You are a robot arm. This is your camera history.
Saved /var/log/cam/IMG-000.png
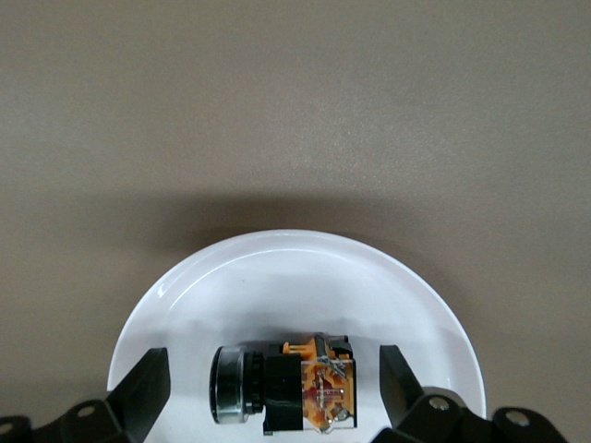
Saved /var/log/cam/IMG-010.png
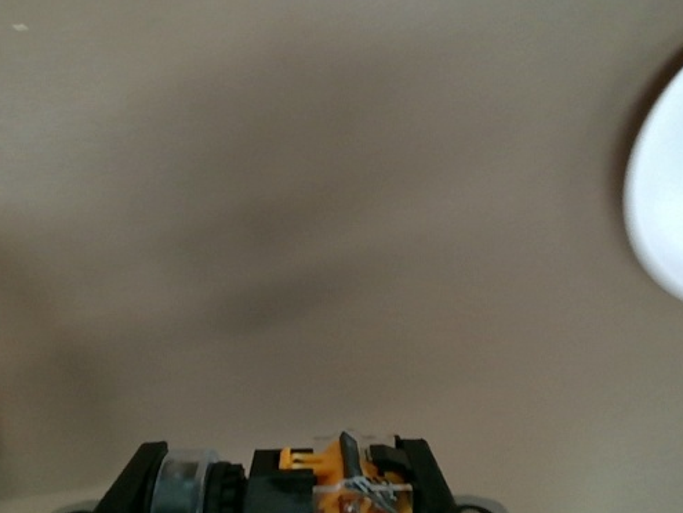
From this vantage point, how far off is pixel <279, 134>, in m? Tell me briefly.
Somewhere near 0.322 meters.
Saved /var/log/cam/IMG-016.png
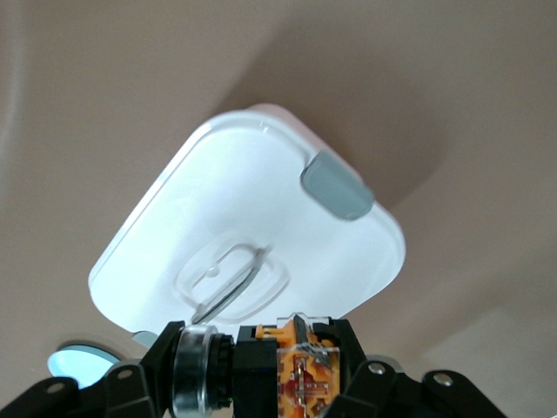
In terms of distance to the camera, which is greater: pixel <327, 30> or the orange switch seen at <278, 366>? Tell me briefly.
It's pixel <327, 30>.
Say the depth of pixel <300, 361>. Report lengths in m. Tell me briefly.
0.129 meters or so.
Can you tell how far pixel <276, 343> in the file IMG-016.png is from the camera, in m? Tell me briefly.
I'd say 0.134 meters.
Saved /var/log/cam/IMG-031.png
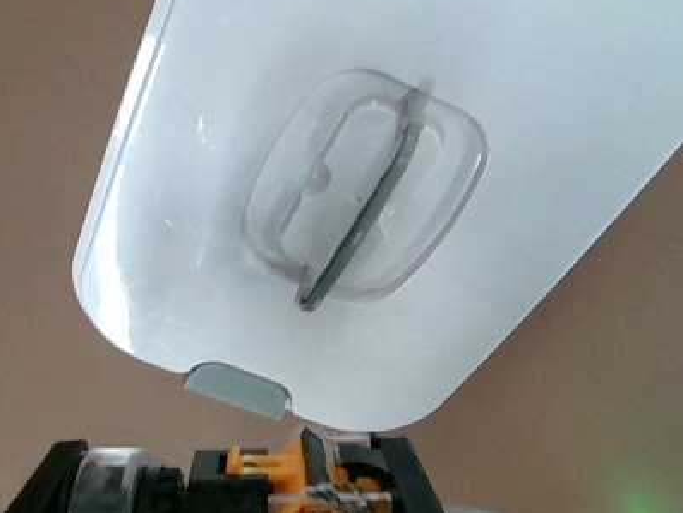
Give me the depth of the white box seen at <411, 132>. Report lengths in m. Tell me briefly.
0.280 meters from the camera.
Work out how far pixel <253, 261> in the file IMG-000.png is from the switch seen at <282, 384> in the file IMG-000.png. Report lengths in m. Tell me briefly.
0.059 meters or so.
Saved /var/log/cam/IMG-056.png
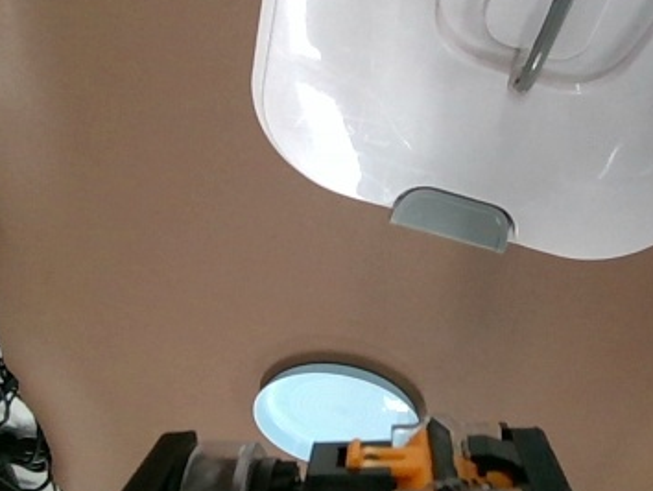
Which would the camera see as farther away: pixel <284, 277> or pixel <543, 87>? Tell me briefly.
That's pixel <284, 277>.
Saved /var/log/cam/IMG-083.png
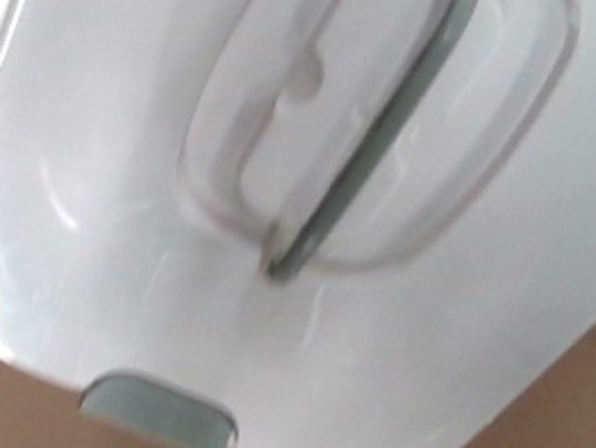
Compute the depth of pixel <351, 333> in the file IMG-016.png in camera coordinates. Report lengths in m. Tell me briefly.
Depth: 0.138 meters.
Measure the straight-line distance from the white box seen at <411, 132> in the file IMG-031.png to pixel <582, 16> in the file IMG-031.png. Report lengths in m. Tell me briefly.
Around 0.081 meters.
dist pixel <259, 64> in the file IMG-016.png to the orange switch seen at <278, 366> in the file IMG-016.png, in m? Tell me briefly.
Straight line: 0.339 meters.
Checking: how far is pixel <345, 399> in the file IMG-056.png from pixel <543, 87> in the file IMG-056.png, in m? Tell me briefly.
Estimated: 0.510 meters.
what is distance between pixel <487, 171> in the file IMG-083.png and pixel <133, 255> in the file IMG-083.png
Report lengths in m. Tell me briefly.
Straight line: 0.123 meters.
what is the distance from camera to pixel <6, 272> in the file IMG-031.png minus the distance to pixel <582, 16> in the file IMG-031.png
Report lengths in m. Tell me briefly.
By about 0.278 meters.
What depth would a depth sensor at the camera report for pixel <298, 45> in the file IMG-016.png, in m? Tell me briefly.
About 0.368 meters from the camera.
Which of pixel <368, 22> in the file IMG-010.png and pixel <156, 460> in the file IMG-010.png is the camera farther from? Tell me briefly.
Probably pixel <368, 22> in the file IMG-010.png.
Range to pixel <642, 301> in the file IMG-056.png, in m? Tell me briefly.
About 0.597 meters from the camera.
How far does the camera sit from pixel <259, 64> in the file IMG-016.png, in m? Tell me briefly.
0.381 meters from the camera.
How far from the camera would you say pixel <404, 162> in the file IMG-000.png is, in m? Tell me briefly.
Looks like 0.178 meters.
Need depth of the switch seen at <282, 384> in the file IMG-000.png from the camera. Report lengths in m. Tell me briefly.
I'd say 0.164 meters.
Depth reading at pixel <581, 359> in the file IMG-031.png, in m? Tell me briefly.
Approximately 0.606 meters.
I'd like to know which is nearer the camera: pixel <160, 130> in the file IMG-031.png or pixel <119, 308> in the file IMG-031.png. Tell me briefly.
It's pixel <160, 130> in the file IMG-031.png.
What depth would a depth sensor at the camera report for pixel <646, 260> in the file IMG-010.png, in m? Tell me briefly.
The depth is 0.332 meters.
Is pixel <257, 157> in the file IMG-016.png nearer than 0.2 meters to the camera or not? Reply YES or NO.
NO.
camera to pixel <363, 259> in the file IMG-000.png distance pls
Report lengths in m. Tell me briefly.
Pixel <363, 259> in the file IMG-000.png sits about 0.177 meters away.
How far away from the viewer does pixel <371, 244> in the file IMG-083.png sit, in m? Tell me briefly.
I'd estimate 0.314 meters.
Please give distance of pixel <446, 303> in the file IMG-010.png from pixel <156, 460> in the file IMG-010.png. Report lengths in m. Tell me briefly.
Looks like 0.257 meters.
